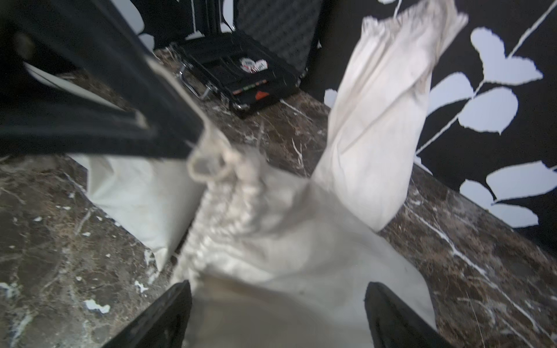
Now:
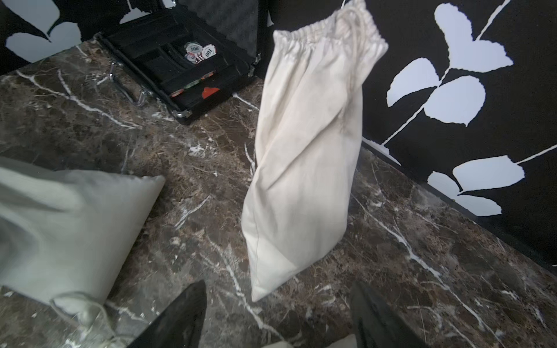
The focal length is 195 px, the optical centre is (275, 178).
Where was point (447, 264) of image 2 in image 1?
[491, 264]
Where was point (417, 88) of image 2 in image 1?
[452, 99]
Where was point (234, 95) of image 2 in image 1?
[281, 100]
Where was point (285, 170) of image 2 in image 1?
[361, 133]
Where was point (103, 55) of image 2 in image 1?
[174, 59]
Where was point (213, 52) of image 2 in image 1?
[265, 66]
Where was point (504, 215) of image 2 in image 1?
[541, 225]
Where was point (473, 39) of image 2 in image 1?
[506, 56]
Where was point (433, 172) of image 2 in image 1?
[466, 181]
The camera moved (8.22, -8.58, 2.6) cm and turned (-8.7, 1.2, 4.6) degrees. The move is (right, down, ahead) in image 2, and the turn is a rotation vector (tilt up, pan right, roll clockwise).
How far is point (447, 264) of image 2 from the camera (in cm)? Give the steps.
Same point in image 1: (491, 264)
Lens distortion: small, but non-square pixels can throw off triangulation
Estimated depth ≈ 34.9 cm
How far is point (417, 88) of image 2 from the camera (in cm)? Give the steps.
Same point in image 1: (452, 99)
Lens distortion: small
With the camera's turn undone = (452, 99) rotated by (8.7, -1.2, -4.6) degrees = (450, 49)
Shift in y = 49 - 88 = -39 px
Pixels from centre = 49 - 178 = -129 px
Depth = (focal length × move down - pixels from centre × move ahead) / shift = (195 × (-8.58) - (-129) × 2.6) / (-39) = (-1673.1 - (-335.4)) / (-39) = -1337.7 / (-39) = 34.3 cm
